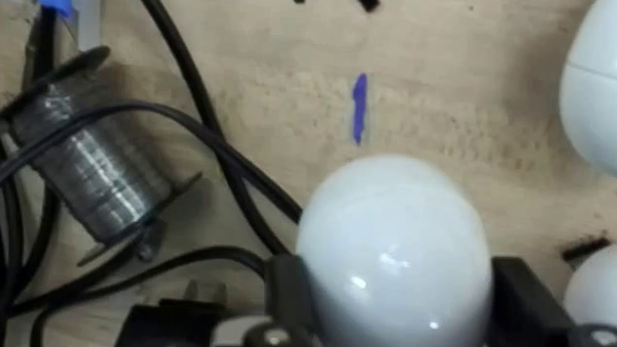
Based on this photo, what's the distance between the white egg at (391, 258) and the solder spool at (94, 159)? approximately 5.0 inches
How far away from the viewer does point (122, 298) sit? approximately 11.7 inches
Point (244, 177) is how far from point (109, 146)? approximately 1.8 inches
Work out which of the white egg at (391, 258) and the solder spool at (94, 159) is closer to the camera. the white egg
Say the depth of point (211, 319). approximately 9.9 inches
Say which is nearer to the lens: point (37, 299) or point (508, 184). point (508, 184)
